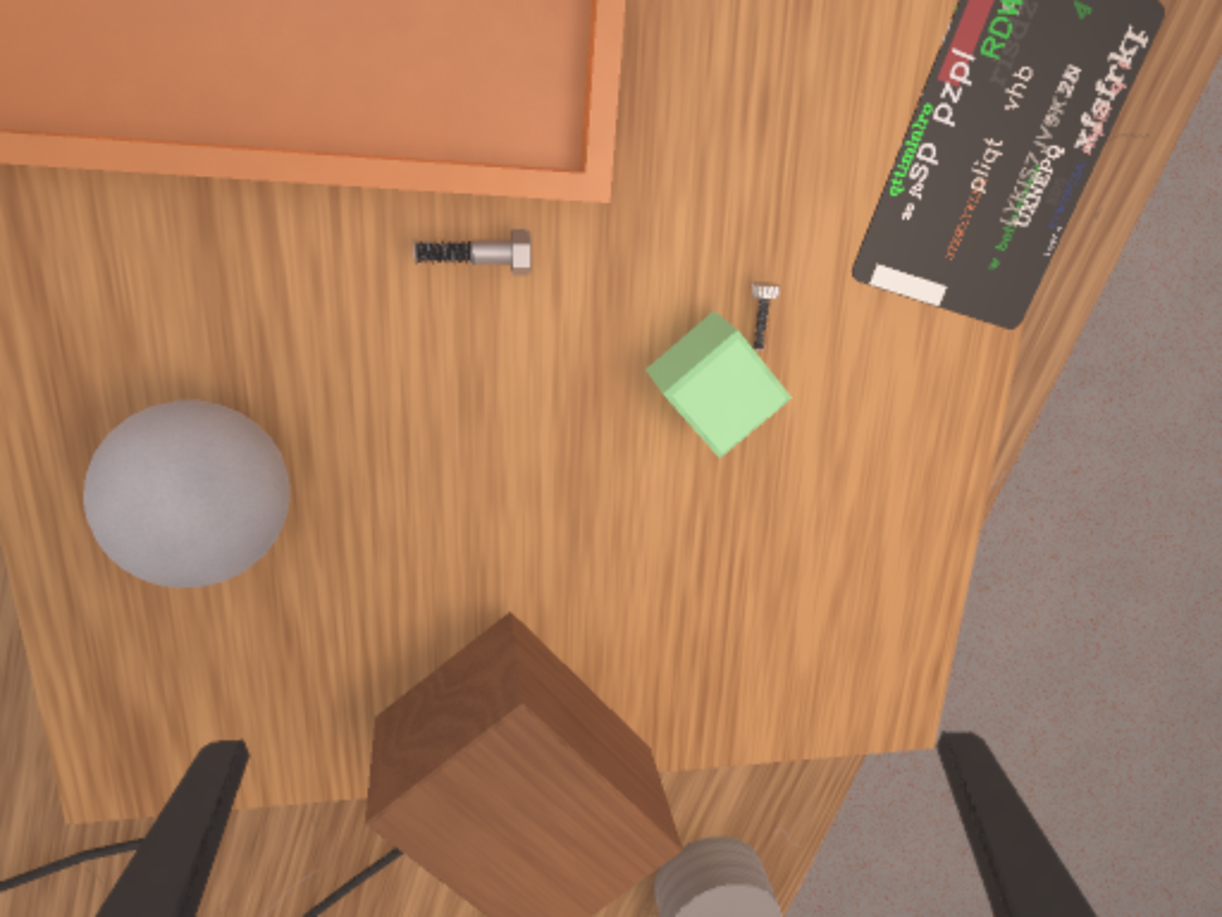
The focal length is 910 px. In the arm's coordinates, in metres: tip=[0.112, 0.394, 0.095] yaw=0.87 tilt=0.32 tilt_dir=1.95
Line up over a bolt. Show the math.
Bolt: at (483, 251)
Spot straight below the gripper: (530, 468)
Error right in the picture ≈ -0.009 m
Error up in the picture ≈ 0.059 m
Picture right, in the arm's axes = (cos(yaw), sin(yaw)) = (cos(0.87), sin(0.87)) = (0.645, 0.764)
Picture up, in the arm's axes = (-sin(yaw), cos(yaw)) = (-0.764, 0.645)
Move = error right × picture right + error up × picture up = -0.009 × (0.645, 0.764) + 0.059 × (-0.764, 0.645) = (-0.051, 0.031) m
New position = tip + move = (0.112, 0.394) + (-0.051, 0.031) = (0.061, 0.425) m
Length of the move = √((-0.051)² + 0.031²) = 0.060 m
Lined up already (within 0.02 m)? 0.060 ≥ 0.02, so no
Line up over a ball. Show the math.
Ball: at (187, 493)
Spot straight below the gripper: (530, 468)
Error right in the picture ≈ -0.074 m
Error up in the picture ≈ 0.017 m (as if seen from straight overhead; perspective puts the point's pixel below the landing spot)
Picture right, in the arm's axes = (cos(yaw), sin(yaw)) = (cos(0.87), sin(0.87)) = (0.645, 0.764)
Picture up, in the arm's axes = (-sin(yaw), cos(yaw)) = (-0.764, 0.645)
Move = error right × picture right + error up × picture up = -0.074 × (0.645, 0.764) + 0.017 × (-0.764, 0.645) = (-0.061, -0.046) m
New position = tip + move = (0.112, 0.394) + (-0.061, -0.046) = (0.051, 0.348) m
Length of the move = √((-0.061)² + (-0.046)²) = 0.076 m
Lined up already (within 0.02 m)? 0.076 ≥ 0.02, so no
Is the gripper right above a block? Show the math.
Block: at (719, 383)
Spot straight below the gripper: (530, 468)
Error right in the picture ≈ 0.045 m
Error up in the picture ≈ 0.029 m
Picture right, in the arm's axes = (cos(yaw), sin(yaw)) = (cos(0.87), sin(0.87)) = (0.645, 0.764)
Picture up, in the arm's axes = (-sin(yaw), cos(yaw)) = (-0.764, 0.645)
Move = error right × picture right + error up × picture up = 0.045 × (0.645, 0.764) + 0.029 × (-0.764, 0.645) = (0.007, 0.053) m
New position = tip + move = (0.112, 0.394) + (0.007, 0.053) = (0.119, 0.447) m
Length of the move = √(0.007² + 0.053²) = 0.053 m
Lined up (within 0.02 m)? 0.053 ≥ 0.02, so no
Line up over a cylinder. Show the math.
Cylinder: at (714, 882)
Spot straight below the gripper: (530, 468)
Error right in the picture ≈ 0.053 m
Error up in the picture ≈ -0.141 m
Picture right, in the arm's axes = (cos(yaw), sin(yaw)) = (cos(0.87), sin(0.87)) = (0.645, 0.764)
Picture up, in the arm's axes = (-sin(yaw), cos(yaw)) = (-0.764, 0.645)
Move = error right × picture right + error up × picture up = 0.053 × (0.645, 0.764) + (-0.141) × (-0.764, 0.645) = (0.142, -0.050) m
New position = tip + move = (0.112, 0.394) + (0.142, -0.050) = (0.254, 0.344) m
Length of the move = √(0.142² + (-0.050)²) = 0.151 m
Lined up already (within 0.02 m)? 0.151 ≥ 0.02, so no
